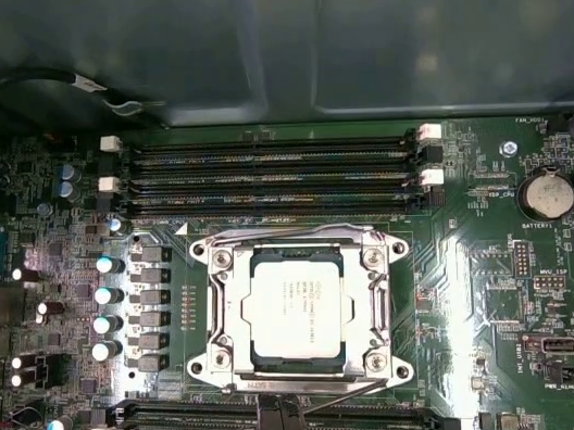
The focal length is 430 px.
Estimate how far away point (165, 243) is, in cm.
21.2
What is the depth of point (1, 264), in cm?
21.8
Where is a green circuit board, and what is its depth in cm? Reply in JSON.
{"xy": [494, 294], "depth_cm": 19.3}
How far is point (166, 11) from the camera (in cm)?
13.6
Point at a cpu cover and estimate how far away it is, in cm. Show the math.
Location: (295, 239)
Opposite edges: (206, 317), (391, 310)
Size in pixels = √((391 - 206)² + (317 - 310)²) = 185 px
True size ≈ 8.4 cm
Distance = focal length · true size / size in pixels = 430 · 8.4 / 185 = 19.5 cm
